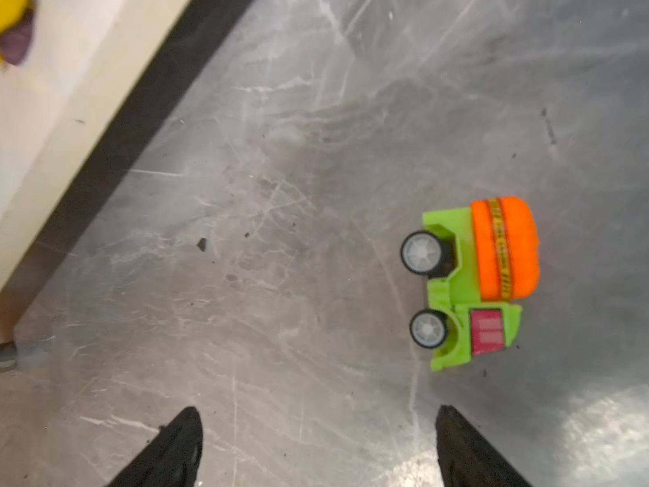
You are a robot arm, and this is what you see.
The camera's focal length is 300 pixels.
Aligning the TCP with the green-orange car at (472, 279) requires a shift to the right.
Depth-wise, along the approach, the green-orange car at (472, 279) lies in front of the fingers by 1.5 cm.
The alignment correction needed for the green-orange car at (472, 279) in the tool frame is 4.8 cm right and 4.0 cm up.
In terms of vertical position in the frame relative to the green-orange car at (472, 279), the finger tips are further down.
